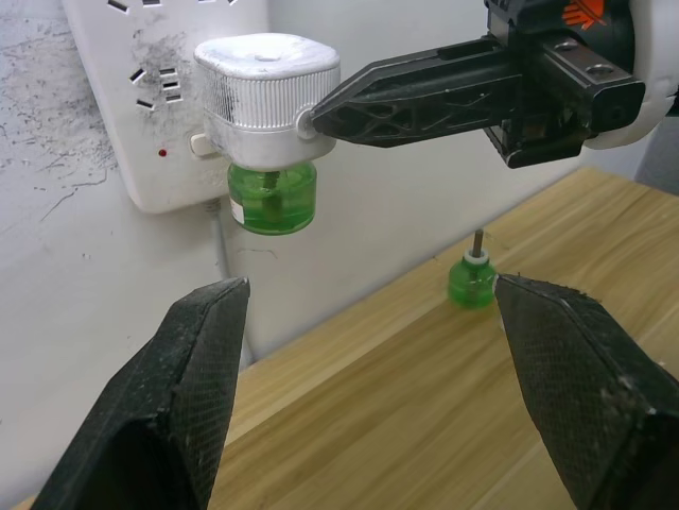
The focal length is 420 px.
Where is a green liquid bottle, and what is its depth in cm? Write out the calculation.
Pixel: (272, 202)
Edge pixels: (230, 200), (314, 198)
Size in the image = sqrt((314 - 230)**2 + (200 - 198)**2) = 84 px
True size ~ 3.7 cm
Depth = focal length * true size / size in the image = 420 * 3.7 / 84 = 18.5 cm
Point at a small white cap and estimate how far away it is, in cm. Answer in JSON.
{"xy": [265, 80], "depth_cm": 14.6}
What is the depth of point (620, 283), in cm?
39.5
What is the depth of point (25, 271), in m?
0.219
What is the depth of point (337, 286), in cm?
38.0
